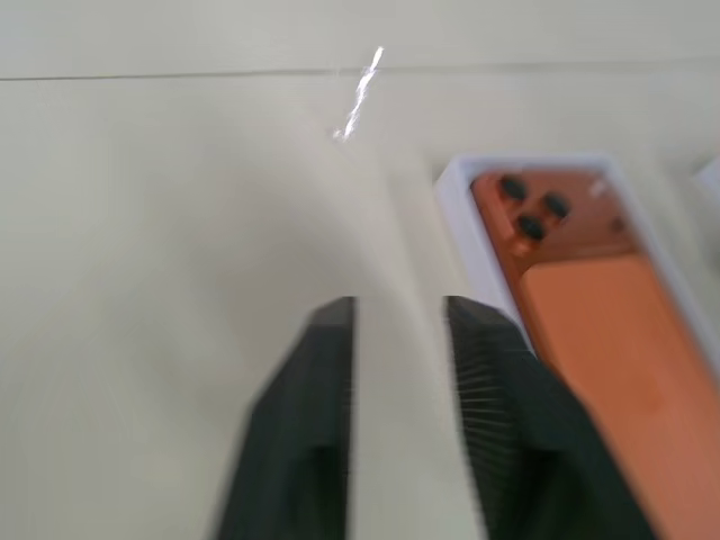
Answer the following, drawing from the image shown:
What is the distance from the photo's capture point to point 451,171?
0.670 feet

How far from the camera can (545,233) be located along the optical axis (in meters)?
0.180

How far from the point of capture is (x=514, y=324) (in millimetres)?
79

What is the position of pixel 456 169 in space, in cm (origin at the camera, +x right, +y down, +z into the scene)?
(4.4, -4.7, 20.3)

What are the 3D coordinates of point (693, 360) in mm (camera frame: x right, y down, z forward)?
(137, 37, 180)

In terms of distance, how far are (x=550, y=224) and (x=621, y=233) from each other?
0.043 m

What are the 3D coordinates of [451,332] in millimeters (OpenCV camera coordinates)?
(19, 13, 92)

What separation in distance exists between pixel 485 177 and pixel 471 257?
3.5cm

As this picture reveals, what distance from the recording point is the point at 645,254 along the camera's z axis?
20.1 cm

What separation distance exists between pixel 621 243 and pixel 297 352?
0.179 m

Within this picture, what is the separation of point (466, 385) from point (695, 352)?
15.9 centimetres

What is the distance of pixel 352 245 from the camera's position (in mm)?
186

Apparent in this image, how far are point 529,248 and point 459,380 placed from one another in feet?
0.351

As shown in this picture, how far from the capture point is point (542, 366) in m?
0.070

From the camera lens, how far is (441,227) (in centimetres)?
20.6

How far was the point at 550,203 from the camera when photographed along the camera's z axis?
0.617 feet

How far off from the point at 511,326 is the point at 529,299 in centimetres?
9.3

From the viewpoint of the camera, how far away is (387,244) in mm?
192
